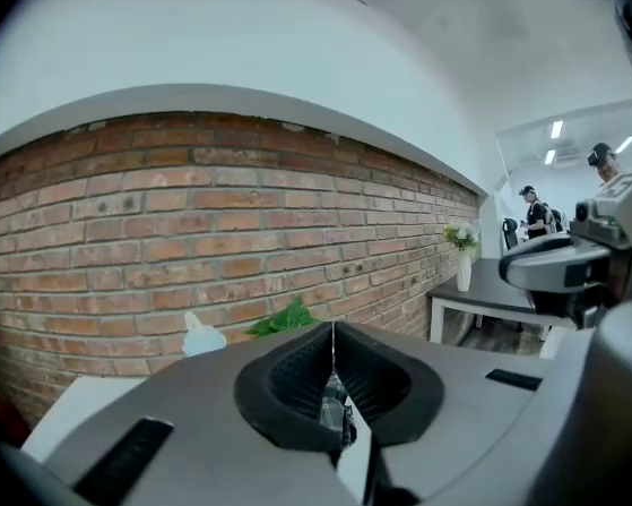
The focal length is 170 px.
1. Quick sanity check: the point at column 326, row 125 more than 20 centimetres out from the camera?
Yes.
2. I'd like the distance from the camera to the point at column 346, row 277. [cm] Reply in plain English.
Relative to the camera, the point at column 346, row 277 sits at a depth of 58.8 centimetres.
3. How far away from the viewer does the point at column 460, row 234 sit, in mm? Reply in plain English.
The point at column 460, row 234 lies at roughly 644 millimetres from the camera.
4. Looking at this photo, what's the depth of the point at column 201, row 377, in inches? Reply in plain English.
The camera is separated from the point at column 201, row 377 by 2.0 inches.
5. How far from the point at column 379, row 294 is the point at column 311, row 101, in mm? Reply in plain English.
The direct distance between the point at column 311, row 101 and the point at column 379, row 294 works out to 707 millimetres.
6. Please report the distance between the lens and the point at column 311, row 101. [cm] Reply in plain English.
The point at column 311, row 101 has a depth from the camera of 35.8 centimetres.
